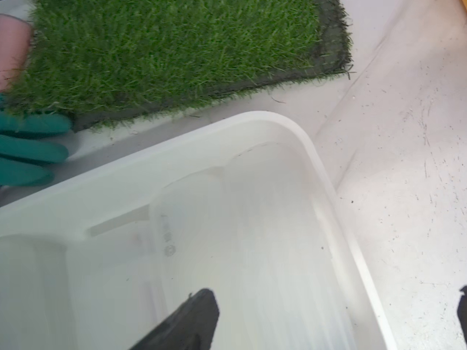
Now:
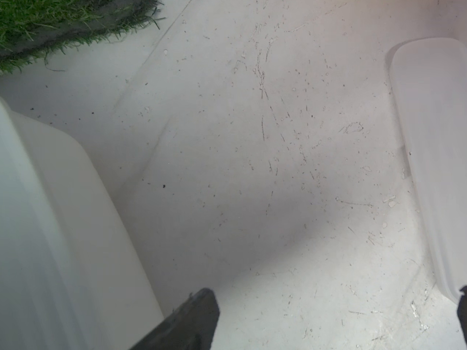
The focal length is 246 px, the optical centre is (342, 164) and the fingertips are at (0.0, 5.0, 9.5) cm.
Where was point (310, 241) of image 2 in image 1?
[461, 264]
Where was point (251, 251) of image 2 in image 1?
[417, 264]
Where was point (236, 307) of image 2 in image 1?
[404, 305]
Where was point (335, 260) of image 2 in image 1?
out of view
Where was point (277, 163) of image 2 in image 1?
[436, 197]
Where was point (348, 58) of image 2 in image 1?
out of view
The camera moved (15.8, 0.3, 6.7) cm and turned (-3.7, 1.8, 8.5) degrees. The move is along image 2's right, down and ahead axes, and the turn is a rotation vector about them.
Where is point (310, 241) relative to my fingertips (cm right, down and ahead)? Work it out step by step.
In image 1: (461, 264)
Lens distortion: small
Corrected for the turn = (461, 264) rotated by (3.7, -1.8, -8.5) degrees = (461, 227)
Shift in x = 461 - 310 = 151 px
Pixels from centre = 461 - 342 = 119 px
Depth = (focal length · move right - pixels from centre · move ahead) / shift = (246 · 15.8 - 119 · 6.7) / 151 = (3886.8 - 797.3) / 151 = 3089.5 / 151 = 20.5 cm
Right of the camera ≈ -2.6 cm
Down from the camera ≈ 6.1 cm
From the fingertips = (right, down, depth) - fingertips = (-2.6, 6.1, 20.5) - (0.0, 5.0, 9.5) = (-2.6, 1.1, 11.0) cm
Between the fingers? no
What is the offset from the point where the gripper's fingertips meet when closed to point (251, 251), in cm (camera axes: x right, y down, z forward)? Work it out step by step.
In image 1: (417, 264)
Lens distortion: small
Corrected for the turn = (417, 264) rotated by (3.7, -1.8, -8.5) degrees = (419, 234)
Shift in x = 419 - 251 = 168 px
Pixels from centre = 419 - 342 = 77 px
Depth = (focal length · move right - pixels from centre · move ahead) / shift = (246 · 15.8 - 77 · 6.7) / 168 = (3886.8 - 515.9) / 168 = 3370.9 / 168 = 20.1 cm
Right of the camera ≈ -7.4 cm
Down from the camera ≈ 6.7 cm
From the fingertips = (right, down, depth) - fingertips = (-7.4, 6.7, 20.1) - (0.0, 5.0, 9.5) = (-7.4, 1.7, 10.6) cm
Between the fingers? no
